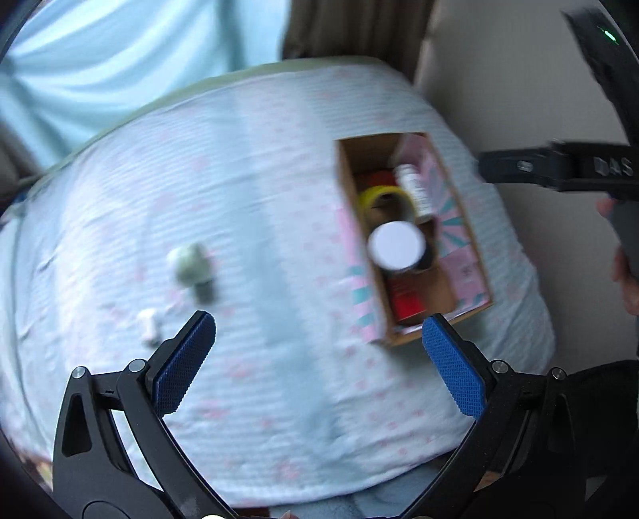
<question>The surface at (385, 137) from the surface at (469, 323), distance? Report lengths in inches.</question>
<answer>About 14.0 in</answer>
<question>Pick the farther one: the surface at (181, 66) or the surface at (385, 137).</question>
<answer>The surface at (181, 66)</answer>
<question>Answer this for the image: the surface at (256, 124) closer to the camera than the surface at (235, 293)? True or false?</question>
<answer>False</answer>
<question>the camera and the surface at (332, 206) more than 37 in apart? True or false?</question>
<answer>False</answer>
<question>I want to know how far the surface at (195, 285) is from the surface at (235, 293). Report lengths in inches.</question>
<answer>About 2.6 in</answer>
<question>Range to the surface at (195, 285)? Report lengths in inches.</question>
<answer>About 13.6 in</answer>
<question>depth from camera for the surface at (469, 323)
Report lengths in inches.</question>
<answer>About 14.3 in</answer>
<question>Please determine how far apart the surface at (256, 124) and the surface at (332, 206) are. Report lengths in inches.</question>
<answer>About 10.6 in</answer>
